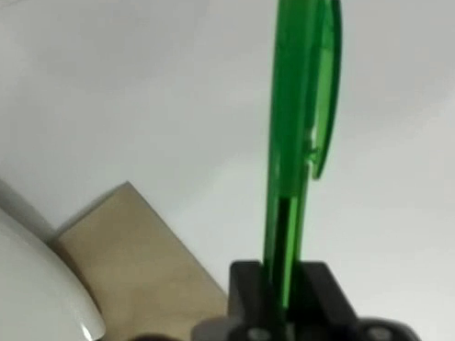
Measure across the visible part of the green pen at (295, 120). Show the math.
Physical size ≈ 1.4 cm
Edges: (270, 119), (332, 123)
Apparent size = sqrt((332 - 270)^2 + (123 - 119)^2) = 62 px
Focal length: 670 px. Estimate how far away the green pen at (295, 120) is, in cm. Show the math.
Depth = focal length * physical size / apparent size = 670 * 1.4 / 62 = 15.1 cm
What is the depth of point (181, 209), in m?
0.415
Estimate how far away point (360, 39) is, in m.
0.364
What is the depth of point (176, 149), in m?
0.400
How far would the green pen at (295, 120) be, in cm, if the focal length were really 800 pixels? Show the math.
Depth = focal length * physical size / apparent size = 800 * 1.4 / 62 = 18.1 cm
